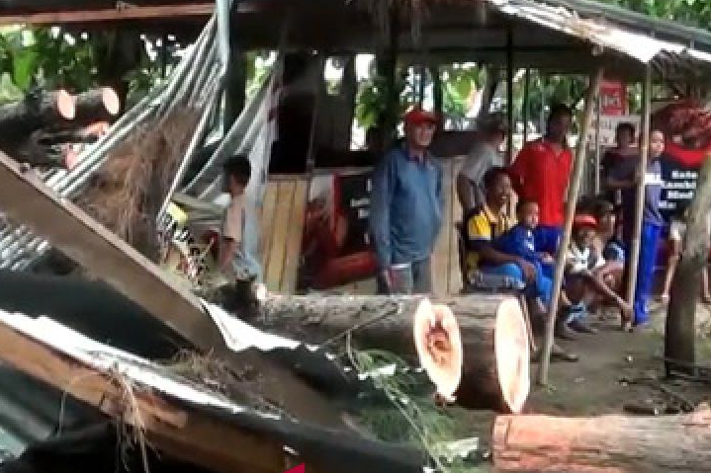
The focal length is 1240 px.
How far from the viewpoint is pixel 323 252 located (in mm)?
8539

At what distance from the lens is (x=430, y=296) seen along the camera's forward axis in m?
5.50

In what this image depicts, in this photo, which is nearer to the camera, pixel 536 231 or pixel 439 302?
pixel 439 302

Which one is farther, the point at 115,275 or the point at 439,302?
the point at 439,302

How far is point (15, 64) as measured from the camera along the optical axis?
11085 mm

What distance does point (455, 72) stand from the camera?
58.3ft

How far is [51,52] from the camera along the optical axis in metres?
11.0

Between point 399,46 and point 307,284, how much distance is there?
307 cm

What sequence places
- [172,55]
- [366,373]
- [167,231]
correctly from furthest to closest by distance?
[172,55] → [167,231] → [366,373]

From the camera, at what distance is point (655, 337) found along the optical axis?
32.1 ft

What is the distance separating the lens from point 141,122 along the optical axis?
22.5ft

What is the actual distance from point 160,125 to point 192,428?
395cm

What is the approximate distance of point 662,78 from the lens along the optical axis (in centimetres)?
1071

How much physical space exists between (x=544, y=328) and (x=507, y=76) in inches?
136

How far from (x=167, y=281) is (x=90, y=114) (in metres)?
2.35

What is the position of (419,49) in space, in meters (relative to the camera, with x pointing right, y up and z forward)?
(0.57, 1.65, 10.86)

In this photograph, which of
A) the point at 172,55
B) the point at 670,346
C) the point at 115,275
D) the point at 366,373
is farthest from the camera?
the point at 172,55

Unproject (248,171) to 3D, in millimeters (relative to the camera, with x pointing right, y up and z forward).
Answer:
(-626, 383, 7260)

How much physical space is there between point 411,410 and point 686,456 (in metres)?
1.82

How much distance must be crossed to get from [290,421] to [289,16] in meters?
5.39

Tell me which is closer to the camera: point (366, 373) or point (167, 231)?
point (366, 373)

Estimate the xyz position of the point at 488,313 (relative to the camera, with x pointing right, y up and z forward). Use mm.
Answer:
(593, -343, 5489)

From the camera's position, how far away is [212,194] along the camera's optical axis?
23.7 ft
